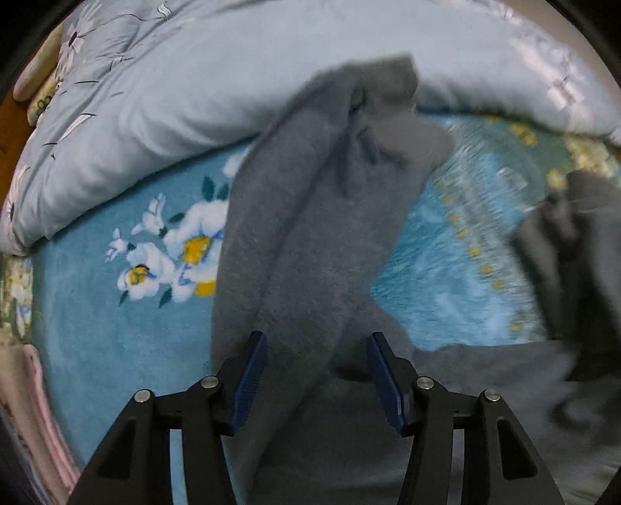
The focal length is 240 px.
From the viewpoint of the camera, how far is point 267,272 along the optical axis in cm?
12.6

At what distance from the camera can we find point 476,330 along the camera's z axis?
14.2cm

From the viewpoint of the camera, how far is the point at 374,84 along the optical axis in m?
0.130

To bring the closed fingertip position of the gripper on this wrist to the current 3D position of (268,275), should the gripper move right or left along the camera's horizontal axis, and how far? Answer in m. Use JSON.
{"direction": "left", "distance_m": 0.024}

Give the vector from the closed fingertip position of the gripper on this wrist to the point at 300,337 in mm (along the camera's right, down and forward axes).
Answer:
(-7, 0, -6)

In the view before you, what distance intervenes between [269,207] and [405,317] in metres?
0.109

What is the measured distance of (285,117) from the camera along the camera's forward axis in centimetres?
12.6

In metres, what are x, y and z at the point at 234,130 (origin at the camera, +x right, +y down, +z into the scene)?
(-0.061, -0.108, 0.151)

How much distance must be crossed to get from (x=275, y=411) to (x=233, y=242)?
0.099m

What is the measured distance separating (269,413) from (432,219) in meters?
0.169

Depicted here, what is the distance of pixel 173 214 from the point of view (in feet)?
0.544

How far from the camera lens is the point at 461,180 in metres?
0.159

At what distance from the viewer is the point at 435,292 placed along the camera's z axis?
148mm

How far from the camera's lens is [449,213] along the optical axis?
15.6cm

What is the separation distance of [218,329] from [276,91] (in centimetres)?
16.4

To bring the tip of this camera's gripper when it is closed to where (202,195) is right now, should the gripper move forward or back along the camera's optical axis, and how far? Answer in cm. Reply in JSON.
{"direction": "forward", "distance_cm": 3.6}

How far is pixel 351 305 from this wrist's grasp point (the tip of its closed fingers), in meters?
0.028

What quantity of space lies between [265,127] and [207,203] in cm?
7.5

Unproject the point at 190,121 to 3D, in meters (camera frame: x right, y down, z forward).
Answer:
(-0.093, -0.114, 0.136)

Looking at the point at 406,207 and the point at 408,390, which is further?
the point at 406,207

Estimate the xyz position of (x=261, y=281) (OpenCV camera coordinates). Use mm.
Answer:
(-27, 5, 123)

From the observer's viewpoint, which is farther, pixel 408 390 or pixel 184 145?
pixel 184 145

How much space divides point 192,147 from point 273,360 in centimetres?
16.7

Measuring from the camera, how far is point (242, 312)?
0.117 metres
